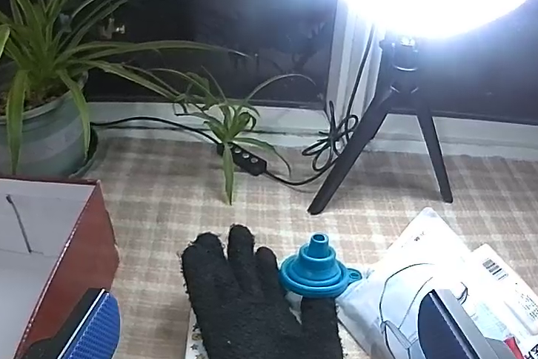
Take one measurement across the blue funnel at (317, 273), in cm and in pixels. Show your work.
Actual span ~ 4.9 cm
Endpoints: (298, 252), (337, 295)
Span in the image = sqrt((337 - 298)**2 + (295 - 252)**2) = 58 px
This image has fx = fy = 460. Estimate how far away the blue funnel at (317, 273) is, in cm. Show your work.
Distance from the camera = focal length * actual span / span in the image = 460 * 4.9 / 58 = 38.9 cm
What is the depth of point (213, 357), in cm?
29.7
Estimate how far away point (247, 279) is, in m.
0.36
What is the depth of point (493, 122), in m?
0.59
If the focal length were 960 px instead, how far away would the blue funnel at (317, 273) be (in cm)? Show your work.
Distance from the camera = focal length * actual span / span in the image = 960 * 4.9 / 58 = 81.1 cm
